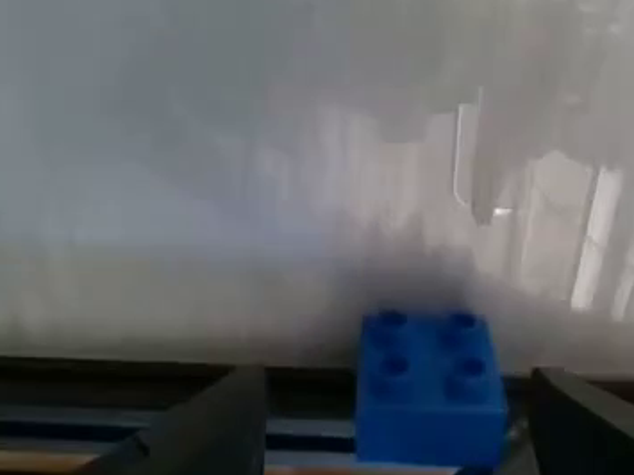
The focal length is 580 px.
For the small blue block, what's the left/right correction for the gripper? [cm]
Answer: Roughly 0.7 centimeters to the right.
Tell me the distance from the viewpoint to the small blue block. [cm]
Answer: Roughly 12.6 centimeters.
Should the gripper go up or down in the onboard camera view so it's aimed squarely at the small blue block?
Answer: Should be down.
